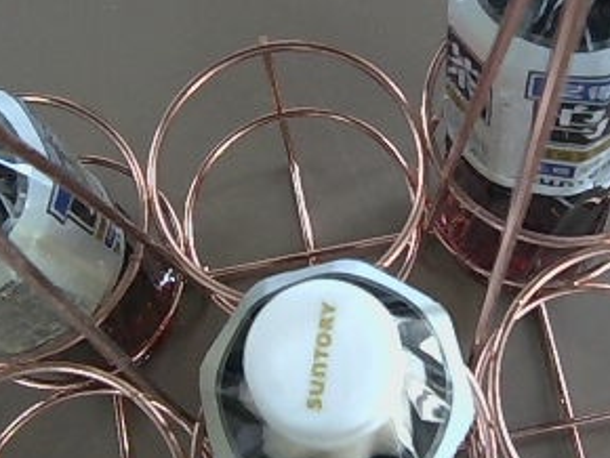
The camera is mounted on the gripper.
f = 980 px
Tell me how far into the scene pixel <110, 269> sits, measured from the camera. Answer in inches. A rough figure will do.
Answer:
Roughly 11 inches from the viewpoint.
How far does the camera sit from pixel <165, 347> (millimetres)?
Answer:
About 403 millimetres from the camera.
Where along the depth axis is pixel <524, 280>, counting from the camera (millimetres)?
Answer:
Its depth is about 372 millimetres.
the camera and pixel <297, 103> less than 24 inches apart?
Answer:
Yes
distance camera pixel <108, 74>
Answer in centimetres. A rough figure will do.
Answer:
Looks like 44 centimetres.
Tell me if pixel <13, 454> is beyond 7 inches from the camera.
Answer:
Yes
